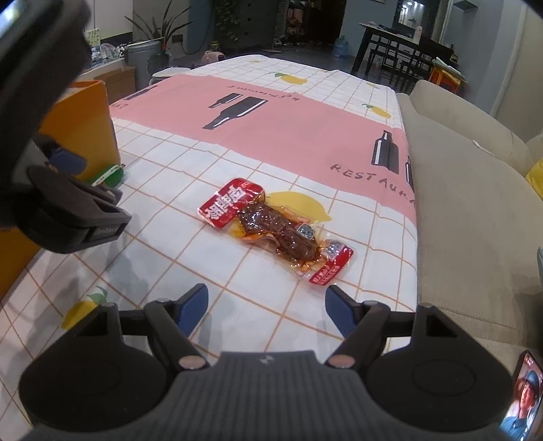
Prompt: distance camera the orange box seen at (85, 125)
Response: 19.1 cm.

Prompt: Distance of the spot at (135, 364) from the lens?
Response: 5.0 cm.

Prompt: What's nearer the camera in this picture, the spot at (162, 316) or the beige sofa seen at (475, 203)?
Response: The spot at (162, 316).

Prompt: What distance is the spot at (454, 290) from the camera at?
Response: 22.4 cm.

Prompt: depth from camera for the spot at (201, 265)
Response: 20.1 cm.

Prompt: When you look at this photo, can you tell me which of the two, the spot at (267, 283) or the spot at (296, 189), is positioned farther away from the camera that took it?
Response: The spot at (296, 189).

Prompt: I need the actual distance from the orange box seen at (85, 125) to the beige sofa seen at (475, 203), not the on-screen one.
Response: 56.5 cm.

